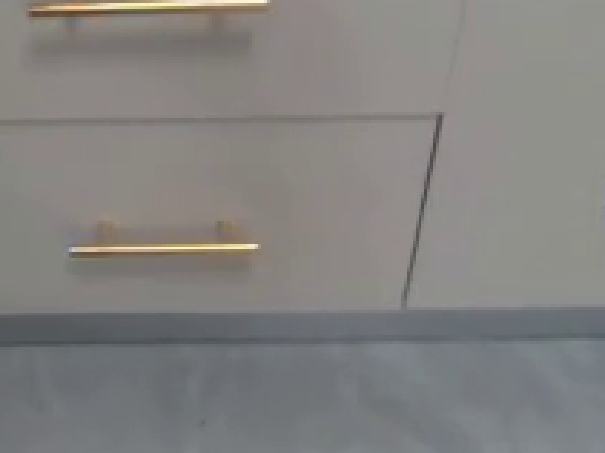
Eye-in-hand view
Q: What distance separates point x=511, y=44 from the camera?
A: 61.6 centimeters
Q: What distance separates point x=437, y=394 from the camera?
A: 83.8 centimeters
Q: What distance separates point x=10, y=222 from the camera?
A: 67.9 centimeters
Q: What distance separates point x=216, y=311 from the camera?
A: 77.2 centimeters
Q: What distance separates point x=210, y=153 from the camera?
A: 65.1 centimeters
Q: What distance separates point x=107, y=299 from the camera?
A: 74.6 centimeters
